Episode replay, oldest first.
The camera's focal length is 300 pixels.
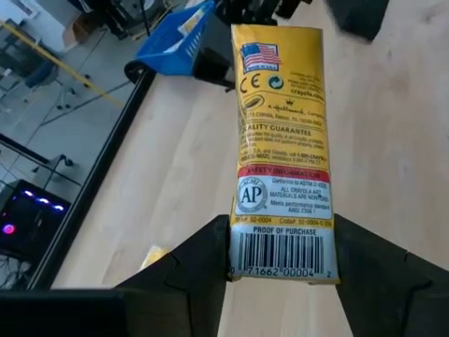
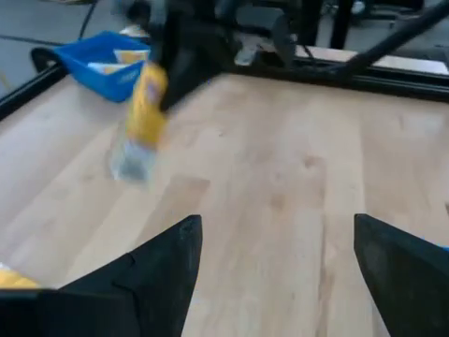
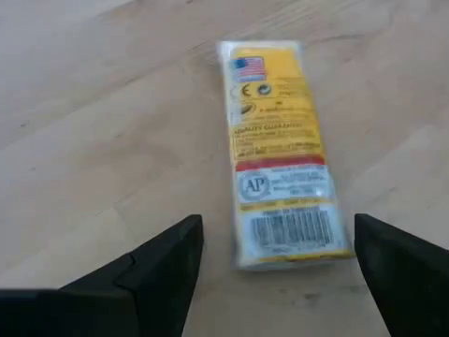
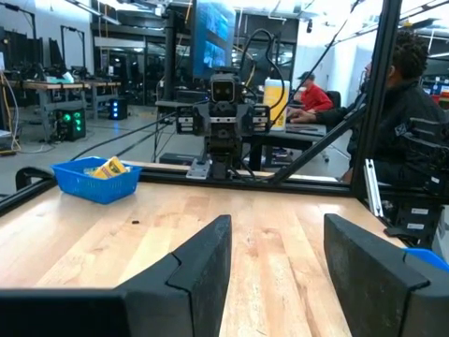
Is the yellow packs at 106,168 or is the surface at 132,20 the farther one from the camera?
the surface at 132,20
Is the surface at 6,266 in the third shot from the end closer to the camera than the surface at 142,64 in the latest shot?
yes
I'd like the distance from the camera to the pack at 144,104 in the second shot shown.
~0.24 meters
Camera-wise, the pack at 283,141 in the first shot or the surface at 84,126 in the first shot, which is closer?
the pack at 283,141 in the first shot
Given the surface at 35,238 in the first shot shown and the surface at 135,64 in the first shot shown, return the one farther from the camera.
the surface at 35,238 in the first shot shown
